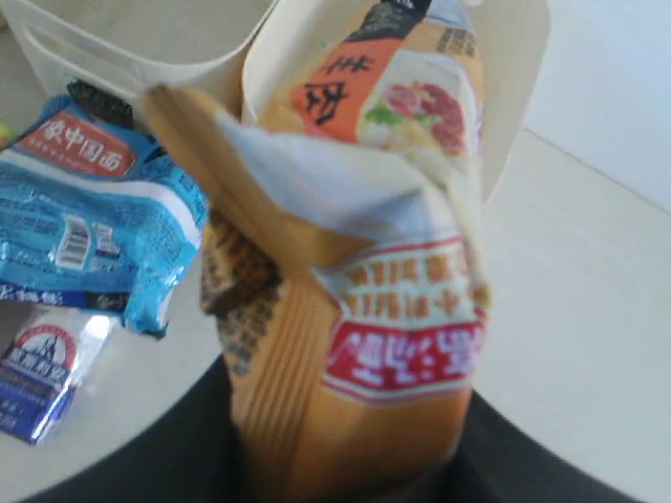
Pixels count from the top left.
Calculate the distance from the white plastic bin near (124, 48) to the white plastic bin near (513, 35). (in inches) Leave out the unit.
12.9
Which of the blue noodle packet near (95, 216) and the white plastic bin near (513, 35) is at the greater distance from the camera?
white plastic bin
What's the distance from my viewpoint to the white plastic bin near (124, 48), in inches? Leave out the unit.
17.7
